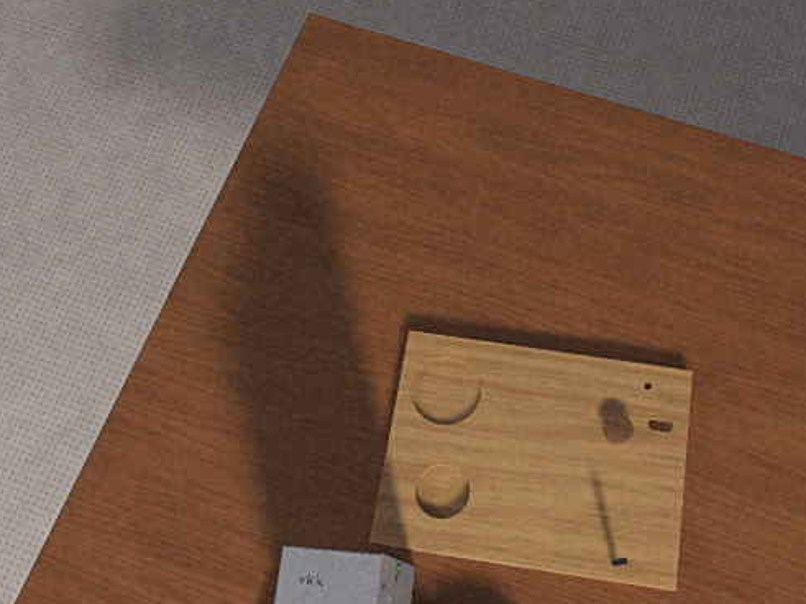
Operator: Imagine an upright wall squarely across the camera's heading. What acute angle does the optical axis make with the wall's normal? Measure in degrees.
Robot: 68°
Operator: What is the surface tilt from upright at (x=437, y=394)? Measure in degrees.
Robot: 90°
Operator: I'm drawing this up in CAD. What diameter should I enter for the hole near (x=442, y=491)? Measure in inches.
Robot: 1.4 inches
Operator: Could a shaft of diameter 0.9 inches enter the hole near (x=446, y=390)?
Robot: yes
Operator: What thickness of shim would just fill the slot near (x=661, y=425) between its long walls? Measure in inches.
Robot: 0.3 inches
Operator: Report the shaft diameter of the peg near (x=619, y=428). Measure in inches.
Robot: 0.8 inches
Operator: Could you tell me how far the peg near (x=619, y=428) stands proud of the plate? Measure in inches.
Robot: 0.3 inches
